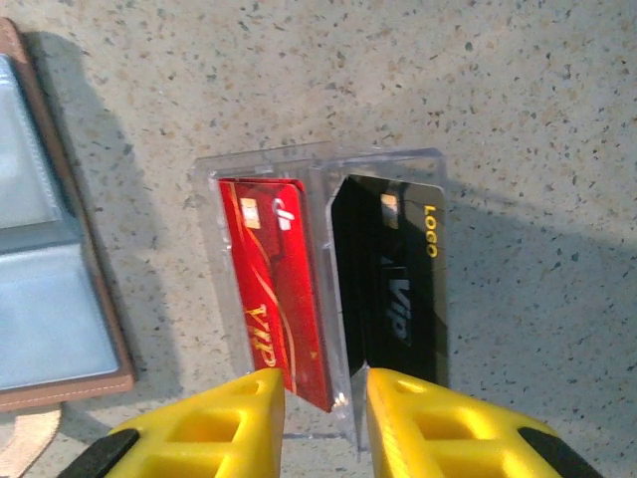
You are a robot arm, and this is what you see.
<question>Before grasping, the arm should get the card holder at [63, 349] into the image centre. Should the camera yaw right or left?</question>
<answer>left</answer>
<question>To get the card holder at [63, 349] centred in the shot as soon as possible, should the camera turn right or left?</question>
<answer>left</answer>
